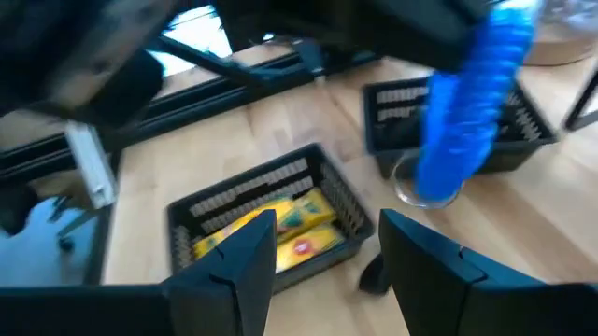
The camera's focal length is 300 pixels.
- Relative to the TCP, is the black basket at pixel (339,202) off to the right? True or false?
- True.
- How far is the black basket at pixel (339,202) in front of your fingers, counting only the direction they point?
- 151 mm.
